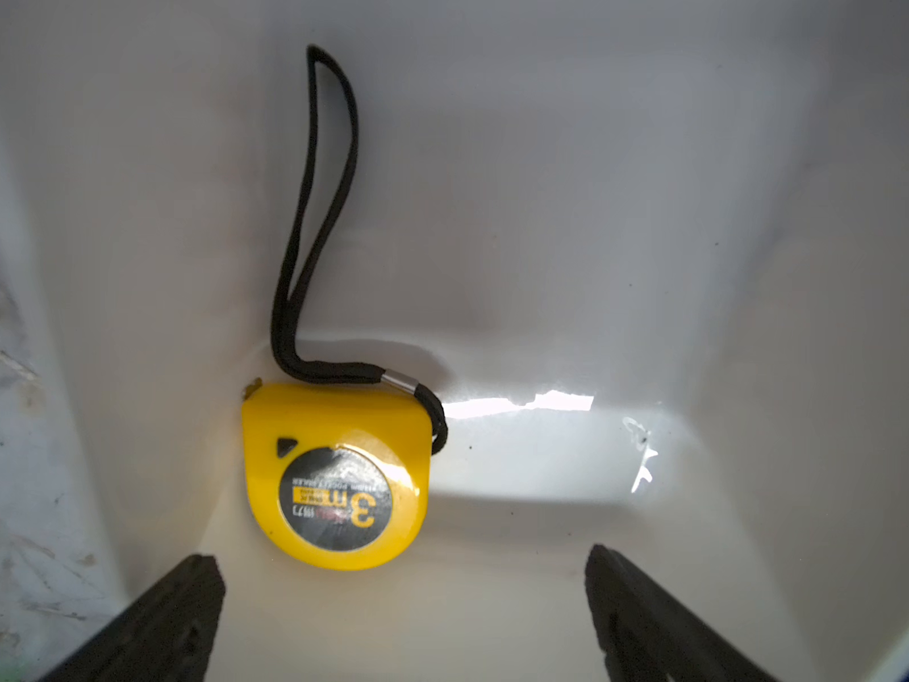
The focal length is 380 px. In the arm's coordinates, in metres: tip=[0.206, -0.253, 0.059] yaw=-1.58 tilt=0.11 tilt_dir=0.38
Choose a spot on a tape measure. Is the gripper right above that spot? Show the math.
Tape measure: at (340, 446)
Where the gripper would land: (407, 506)
Offset right in the image ~ -0.020 m
Offset up in the image ~ 0.018 m
Image right, in the arm's axes = (cos(yaw), sin(yaw)) = (cos(-1.58), sin(-1.58)) = (-0.009, -1.000)
Image up, in the arm's axes = (-sin(yaw), cos(yaw)) = (1.000, -0.009)
Move = offset right * image right + offset up * image up = -0.020 * (-0.009, -1.000) + 0.018 * (1.000, -0.009) = (0.018, 0.020) m
New position = tip + move = (0.206, -0.253) + (0.018, 0.020) = (0.224, -0.233) m
Length of the move = sqrt(0.018**2 + 0.020**2) = 0.027 m
Lined up (within 0.02 m)? 0.027 >= 0.02, so no
